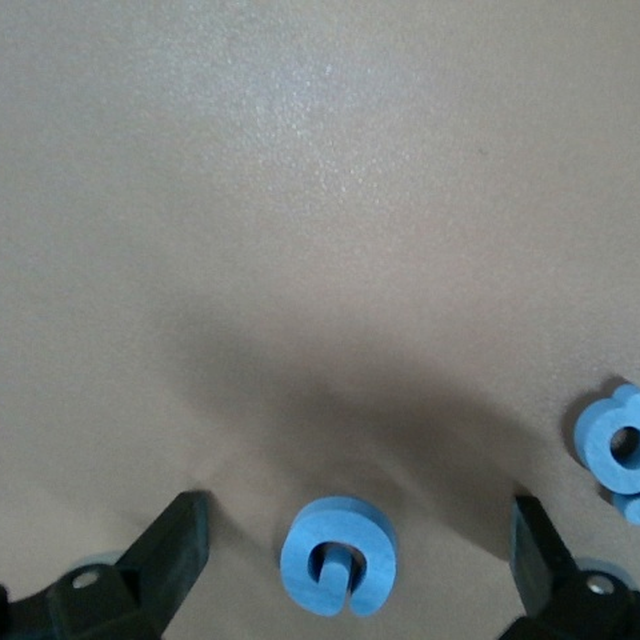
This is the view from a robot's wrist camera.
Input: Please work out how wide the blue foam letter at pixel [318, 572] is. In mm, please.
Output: The real width of the blue foam letter at pixel [318, 572] is roughly 31 millimeters.
